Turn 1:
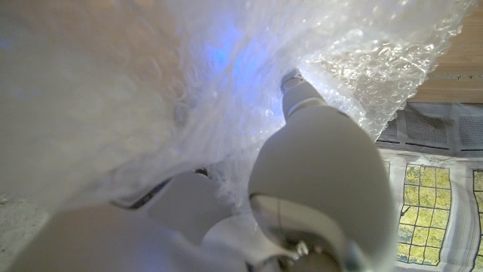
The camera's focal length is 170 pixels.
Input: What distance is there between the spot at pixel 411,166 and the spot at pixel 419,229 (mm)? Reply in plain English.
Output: Straight-line distance, the spot at pixel 411,166 to the spot at pixel 419,229: 215 millimeters.
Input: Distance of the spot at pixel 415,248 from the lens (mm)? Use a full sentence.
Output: The distance between the lens and the spot at pixel 415,248 is 622 millimeters.
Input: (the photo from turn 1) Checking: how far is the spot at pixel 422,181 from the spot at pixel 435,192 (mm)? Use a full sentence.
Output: The distance separating the spot at pixel 422,181 and the spot at pixel 435,192 is roughly 52 millimeters.
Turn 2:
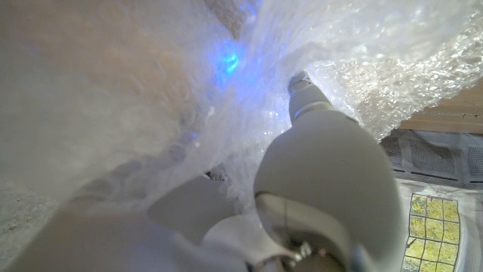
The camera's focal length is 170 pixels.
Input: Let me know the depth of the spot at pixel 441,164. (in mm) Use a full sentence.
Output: Seen from the camera, the spot at pixel 441,164 lies at a depth of 612 millimeters.
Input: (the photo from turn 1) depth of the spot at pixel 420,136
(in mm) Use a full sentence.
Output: From the look of it, the spot at pixel 420,136 is 620 millimeters from the camera.
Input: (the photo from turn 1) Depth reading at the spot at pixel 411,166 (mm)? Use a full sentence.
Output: In camera coordinates, the spot at pixel 411,166 has a depth of 610 millimeters.
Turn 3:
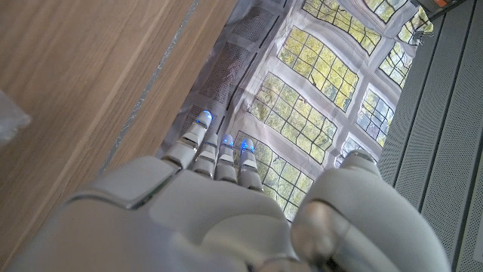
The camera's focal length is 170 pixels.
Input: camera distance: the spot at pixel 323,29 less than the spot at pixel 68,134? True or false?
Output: False.
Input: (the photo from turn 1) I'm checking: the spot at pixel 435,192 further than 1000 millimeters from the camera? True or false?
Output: False.
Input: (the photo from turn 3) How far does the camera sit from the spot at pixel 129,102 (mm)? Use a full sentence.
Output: The z-distance from the camera to the spot at pixel 129,102 is 284 millimeters.
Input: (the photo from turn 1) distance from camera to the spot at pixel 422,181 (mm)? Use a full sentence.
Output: Along the camera's viewing axis, the spot at pixel 422,181 is 609 millimeters out.
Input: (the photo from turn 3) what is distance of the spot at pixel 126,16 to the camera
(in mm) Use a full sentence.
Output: The range from the camera to the spot at pixel 126,16 is 201 millimeters.
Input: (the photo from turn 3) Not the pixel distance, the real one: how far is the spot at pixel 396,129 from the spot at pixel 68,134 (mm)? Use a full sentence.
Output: The spot at pixel 396,129 and the spot at pixel 68,134 are 2041 millimeters apart.
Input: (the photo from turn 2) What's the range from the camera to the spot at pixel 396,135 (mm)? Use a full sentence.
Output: The camera is separated from the spot at pixel 396,135 by 641 millimeters.
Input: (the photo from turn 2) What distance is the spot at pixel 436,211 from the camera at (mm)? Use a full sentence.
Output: The spot at pixel 436,211 is at a depth of 589 millimeters.
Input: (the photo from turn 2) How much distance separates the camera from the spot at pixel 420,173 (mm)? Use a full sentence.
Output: The range from the camera to the spot at pixel 420,173 is 600 millimeters.
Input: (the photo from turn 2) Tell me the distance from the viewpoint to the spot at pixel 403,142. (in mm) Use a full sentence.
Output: The distance from the camera to the spot at pixel 403,142 is 628 millimeters.
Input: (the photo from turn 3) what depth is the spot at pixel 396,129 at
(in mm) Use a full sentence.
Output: The scene depth at the spot at pixel 396,129 is 1505 millimeters.
